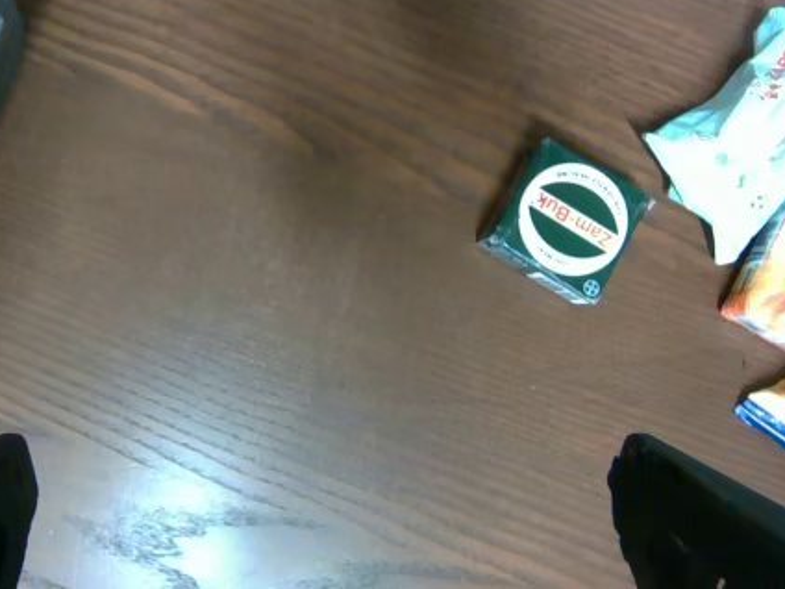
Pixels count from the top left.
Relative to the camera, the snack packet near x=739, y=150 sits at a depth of 12in.
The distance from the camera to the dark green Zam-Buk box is 12in.
